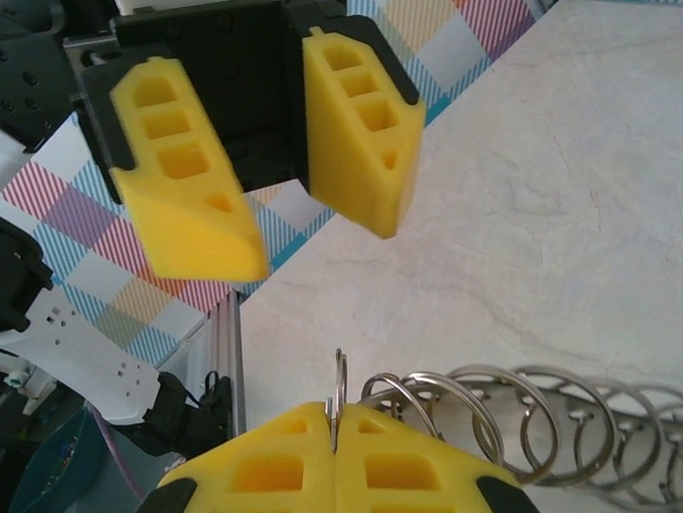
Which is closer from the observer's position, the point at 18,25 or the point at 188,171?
the point at 188,171

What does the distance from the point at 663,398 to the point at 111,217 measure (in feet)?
2.49

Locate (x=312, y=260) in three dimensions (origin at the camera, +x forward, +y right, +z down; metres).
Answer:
(0.718, -0.047, 0.007)

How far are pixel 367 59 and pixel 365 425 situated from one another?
10.3cm

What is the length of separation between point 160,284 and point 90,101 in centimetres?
77.6

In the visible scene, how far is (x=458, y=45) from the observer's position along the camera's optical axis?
0.72m

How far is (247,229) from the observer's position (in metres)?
0.10

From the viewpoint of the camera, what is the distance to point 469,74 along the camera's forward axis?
0.74 m

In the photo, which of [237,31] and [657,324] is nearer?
[237,31]

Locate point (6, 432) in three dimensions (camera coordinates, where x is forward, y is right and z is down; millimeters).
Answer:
(3072, -2402, 1264)

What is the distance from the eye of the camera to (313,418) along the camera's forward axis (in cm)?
8.2

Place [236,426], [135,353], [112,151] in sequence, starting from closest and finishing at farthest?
[112,151]
[236,426]
[135,353]

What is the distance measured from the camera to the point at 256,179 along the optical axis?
0.583 feet

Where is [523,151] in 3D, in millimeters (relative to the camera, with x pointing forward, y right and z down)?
(526, 212, -122)

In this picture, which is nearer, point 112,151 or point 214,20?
point 112,151

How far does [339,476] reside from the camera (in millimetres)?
63

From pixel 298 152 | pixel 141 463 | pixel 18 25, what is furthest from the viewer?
pixel 141 463

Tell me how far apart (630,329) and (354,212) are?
300 millimetres

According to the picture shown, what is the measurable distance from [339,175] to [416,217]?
467 mm

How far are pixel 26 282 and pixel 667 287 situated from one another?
533 millimetres

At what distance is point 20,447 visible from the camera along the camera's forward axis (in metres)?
3.00

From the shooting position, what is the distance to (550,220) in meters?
0.44

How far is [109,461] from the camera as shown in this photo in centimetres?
80.0
